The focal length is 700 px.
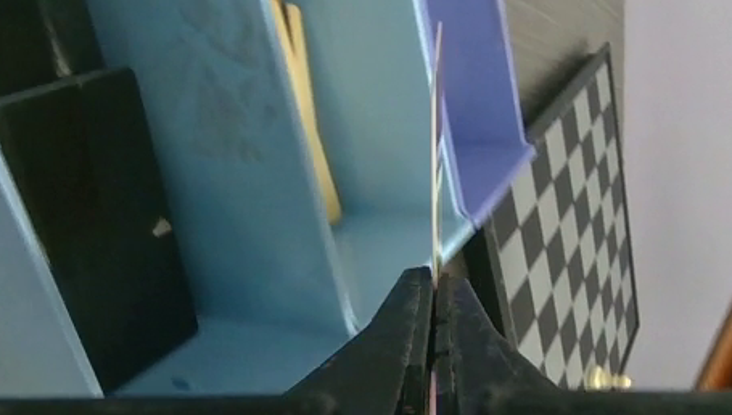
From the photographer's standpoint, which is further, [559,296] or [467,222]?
[559,296]

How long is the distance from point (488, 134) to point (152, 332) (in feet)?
0.574

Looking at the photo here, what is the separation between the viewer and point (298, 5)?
0.253 metres

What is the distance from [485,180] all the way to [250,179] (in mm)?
124

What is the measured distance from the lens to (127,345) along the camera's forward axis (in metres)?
0.205

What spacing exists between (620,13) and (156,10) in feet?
2.196

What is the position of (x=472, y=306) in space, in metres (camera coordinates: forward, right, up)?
(0.118, 0.018, -0.017)

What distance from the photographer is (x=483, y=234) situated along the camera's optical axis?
1.315 ft

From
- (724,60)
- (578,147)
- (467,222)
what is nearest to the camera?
(467,222)

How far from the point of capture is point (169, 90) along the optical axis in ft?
0.641

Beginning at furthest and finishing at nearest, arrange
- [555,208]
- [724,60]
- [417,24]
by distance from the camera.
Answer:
1. [724,60]
2. [555,208]
3. [417,24]

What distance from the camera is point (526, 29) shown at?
507mm

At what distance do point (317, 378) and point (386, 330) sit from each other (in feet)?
0.064

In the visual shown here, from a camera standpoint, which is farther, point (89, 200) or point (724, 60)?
point (724, 60)

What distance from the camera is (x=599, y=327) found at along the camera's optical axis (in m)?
0.597

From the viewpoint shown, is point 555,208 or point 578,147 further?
point 578,147

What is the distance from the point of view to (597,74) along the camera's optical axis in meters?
0.593

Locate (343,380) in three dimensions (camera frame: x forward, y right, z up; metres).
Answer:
(0.087, -0.003, -0.021)

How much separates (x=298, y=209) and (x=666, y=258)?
2.184ft

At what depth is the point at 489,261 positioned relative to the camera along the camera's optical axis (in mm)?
407

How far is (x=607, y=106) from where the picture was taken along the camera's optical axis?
613mm

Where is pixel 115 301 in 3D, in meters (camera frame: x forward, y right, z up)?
(0.199, -0.068, -0.026)

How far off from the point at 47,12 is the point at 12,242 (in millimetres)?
74
